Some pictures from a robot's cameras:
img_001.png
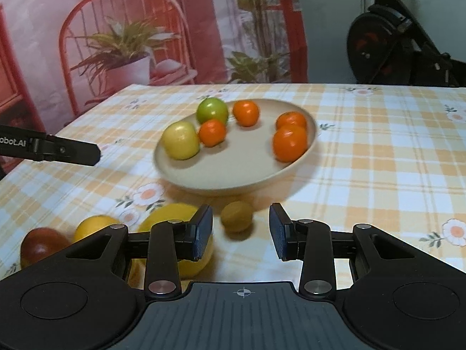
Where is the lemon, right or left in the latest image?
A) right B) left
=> B
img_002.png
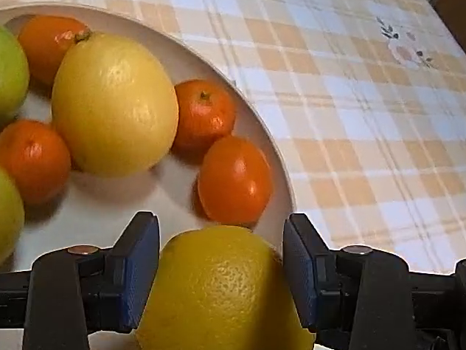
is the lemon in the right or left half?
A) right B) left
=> B
